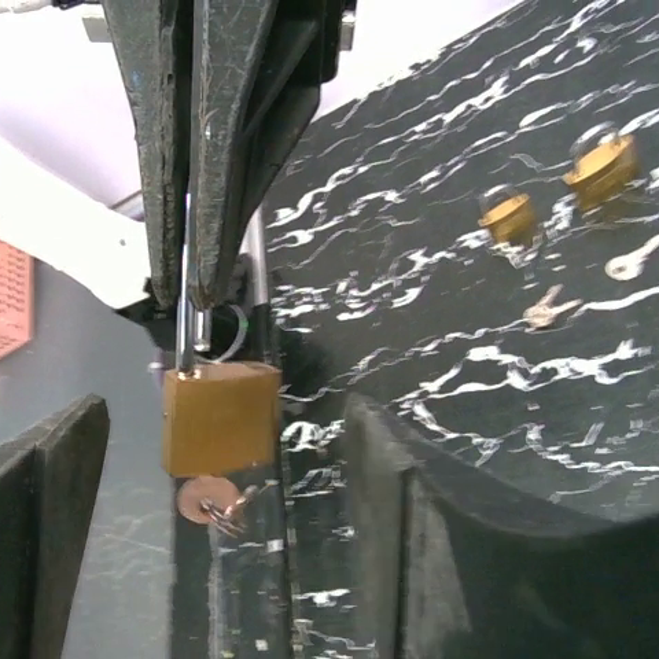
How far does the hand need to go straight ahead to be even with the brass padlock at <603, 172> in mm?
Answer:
279 millimeters
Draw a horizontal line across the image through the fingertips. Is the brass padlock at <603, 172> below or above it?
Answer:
Above
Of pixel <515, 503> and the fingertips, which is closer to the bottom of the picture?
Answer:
Pixel <515, 503>
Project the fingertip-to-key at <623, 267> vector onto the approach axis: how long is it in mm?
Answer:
224 millimeters
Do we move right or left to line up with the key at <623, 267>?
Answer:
Right
